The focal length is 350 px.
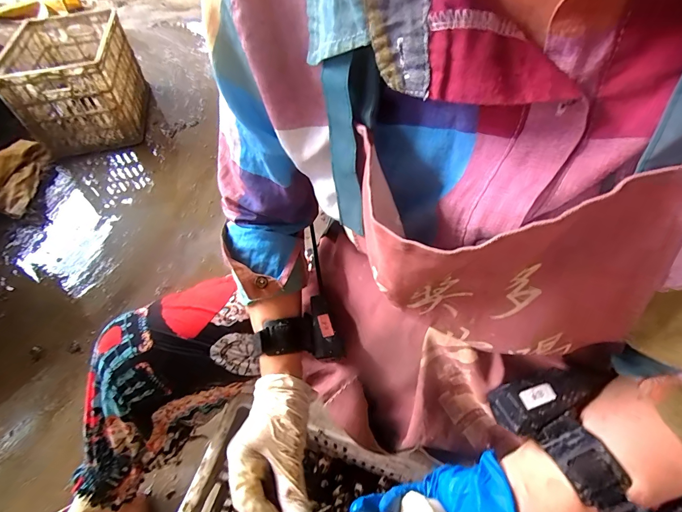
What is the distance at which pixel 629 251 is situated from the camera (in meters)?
0.172

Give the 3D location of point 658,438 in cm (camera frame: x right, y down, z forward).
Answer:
(21.2, 12.2, 24.3)

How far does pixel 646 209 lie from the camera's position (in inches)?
6.22

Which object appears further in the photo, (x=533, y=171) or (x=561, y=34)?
(x=533, y=171)

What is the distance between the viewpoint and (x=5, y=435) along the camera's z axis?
734 mm

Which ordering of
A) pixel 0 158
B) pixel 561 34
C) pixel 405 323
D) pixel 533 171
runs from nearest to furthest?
pixel 561 34 → pixel 533 171 → pixel 405 323 → pixel 0 158

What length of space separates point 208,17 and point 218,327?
33.8 centimetres

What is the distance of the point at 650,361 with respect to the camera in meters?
0.264

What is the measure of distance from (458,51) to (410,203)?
9.0 centimetres

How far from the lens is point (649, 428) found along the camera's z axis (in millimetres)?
248

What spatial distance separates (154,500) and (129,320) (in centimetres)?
44.5

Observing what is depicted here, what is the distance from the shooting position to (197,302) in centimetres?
45.1

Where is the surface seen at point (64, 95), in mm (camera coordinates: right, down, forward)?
(-896, -518, 1105)

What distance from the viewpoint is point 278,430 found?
31.1 centimetres

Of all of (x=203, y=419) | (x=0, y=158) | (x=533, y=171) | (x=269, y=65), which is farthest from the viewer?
(x=0, y=158)

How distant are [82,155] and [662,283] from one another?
1642 mm

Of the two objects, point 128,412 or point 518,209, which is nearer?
point 518,209

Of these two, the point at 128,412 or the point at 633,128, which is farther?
the point at 128,412

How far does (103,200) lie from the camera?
1.236 meters

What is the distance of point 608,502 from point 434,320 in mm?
164

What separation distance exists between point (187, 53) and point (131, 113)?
25.55 inches

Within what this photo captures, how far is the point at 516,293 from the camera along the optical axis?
20.6 centimetres

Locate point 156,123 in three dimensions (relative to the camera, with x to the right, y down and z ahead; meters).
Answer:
(-0.739, -0.530, 1.379)
